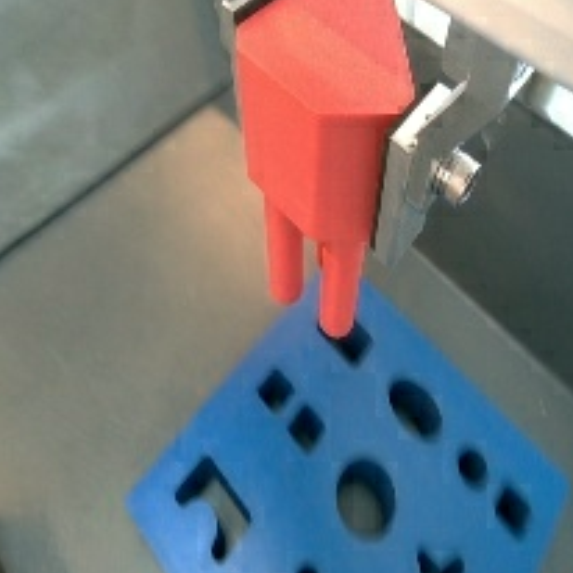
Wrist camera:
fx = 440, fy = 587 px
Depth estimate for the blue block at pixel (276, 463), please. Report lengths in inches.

12.7

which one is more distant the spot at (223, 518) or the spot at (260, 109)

spot at (223, 518)

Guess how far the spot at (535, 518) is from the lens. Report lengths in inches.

12.1

